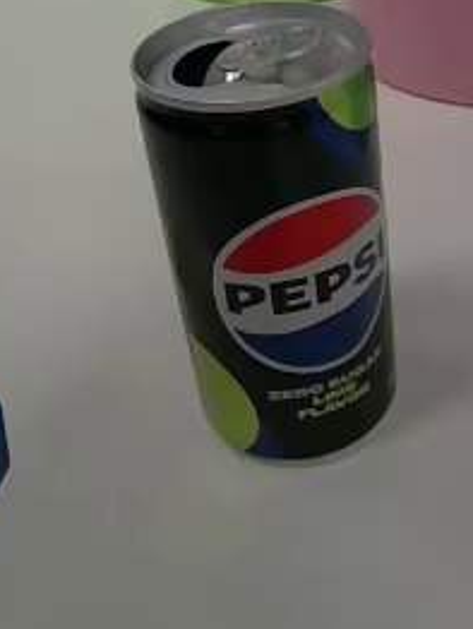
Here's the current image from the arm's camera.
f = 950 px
What's the depth to pixel x=138, y=78? -> 195 mm
Find the can. Give the pixel, then the depth in mm. -> x=272, y=231, 197 mm
Straight-line distance, pixel x=435, y=476 to pixel x=190, y=262? -> 81 mm
